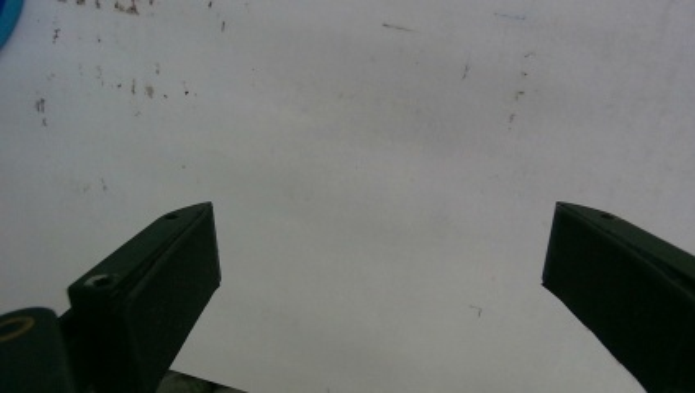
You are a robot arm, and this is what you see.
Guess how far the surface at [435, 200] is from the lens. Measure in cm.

18.8 centimetres

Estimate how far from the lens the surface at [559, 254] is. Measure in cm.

9.2 centimetres

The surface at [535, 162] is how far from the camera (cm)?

17.6 centimetres

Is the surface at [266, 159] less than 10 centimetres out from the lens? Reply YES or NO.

NO

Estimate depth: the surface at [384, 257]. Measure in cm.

20.0 centimetres

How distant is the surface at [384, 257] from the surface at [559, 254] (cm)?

11.5 centimetres

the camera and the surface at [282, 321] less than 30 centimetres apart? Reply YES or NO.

YES

